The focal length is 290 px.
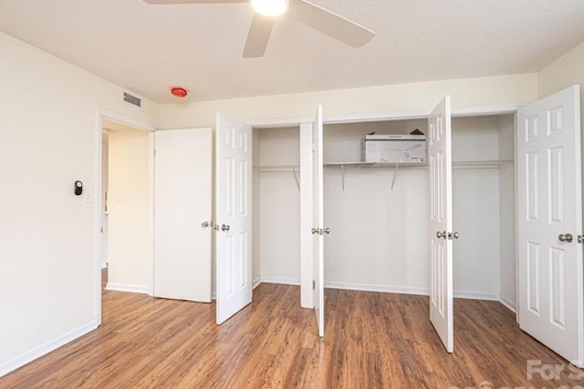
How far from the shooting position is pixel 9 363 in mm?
2105

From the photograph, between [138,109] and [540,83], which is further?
[138,109]

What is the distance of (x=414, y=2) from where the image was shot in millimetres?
1773

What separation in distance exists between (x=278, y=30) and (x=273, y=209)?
2.52 meters

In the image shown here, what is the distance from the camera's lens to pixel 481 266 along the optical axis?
356 centimetres

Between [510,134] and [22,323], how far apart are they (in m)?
4.86

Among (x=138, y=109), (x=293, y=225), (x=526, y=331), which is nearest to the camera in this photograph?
(x=526, y=331)

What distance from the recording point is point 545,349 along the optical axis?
243 centimetres

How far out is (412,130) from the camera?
3.74m

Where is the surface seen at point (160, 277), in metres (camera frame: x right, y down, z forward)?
(-1.63, 1.03, 3.58)

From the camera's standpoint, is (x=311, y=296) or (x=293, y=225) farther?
(x=293, y=225)

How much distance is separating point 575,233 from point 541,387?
110 cm

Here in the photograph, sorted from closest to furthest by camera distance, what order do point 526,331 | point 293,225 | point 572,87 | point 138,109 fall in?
point 572,87
point 526,331
point 138,109
point 293,225

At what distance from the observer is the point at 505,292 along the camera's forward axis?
3377 mm

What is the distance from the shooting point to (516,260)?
9.58 feet

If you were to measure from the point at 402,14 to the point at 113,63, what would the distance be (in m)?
2.42

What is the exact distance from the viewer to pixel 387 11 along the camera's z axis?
1863 mm

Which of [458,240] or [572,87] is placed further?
[458,240]

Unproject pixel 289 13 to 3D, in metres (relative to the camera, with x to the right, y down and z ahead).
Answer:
(-0.01, -0.91, 1.44)

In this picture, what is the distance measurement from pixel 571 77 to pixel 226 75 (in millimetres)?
2989

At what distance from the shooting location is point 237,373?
2.10 metres

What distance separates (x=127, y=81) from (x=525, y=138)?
12.9ft

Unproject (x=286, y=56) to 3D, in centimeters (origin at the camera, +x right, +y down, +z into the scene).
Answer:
(-5, -118, 245)
